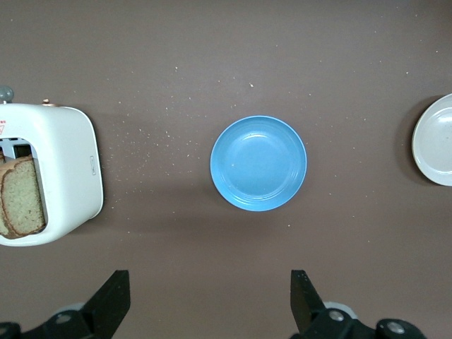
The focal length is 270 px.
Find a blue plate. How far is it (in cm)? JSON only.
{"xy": [258, 158], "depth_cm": 57.3}
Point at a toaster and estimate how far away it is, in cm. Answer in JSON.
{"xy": [49, 132], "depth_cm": 41.1}
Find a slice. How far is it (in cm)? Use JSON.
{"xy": [21, 206], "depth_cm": 38.0}
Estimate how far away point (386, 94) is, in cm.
56.7
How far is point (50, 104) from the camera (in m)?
0.513
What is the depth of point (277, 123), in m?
0.549
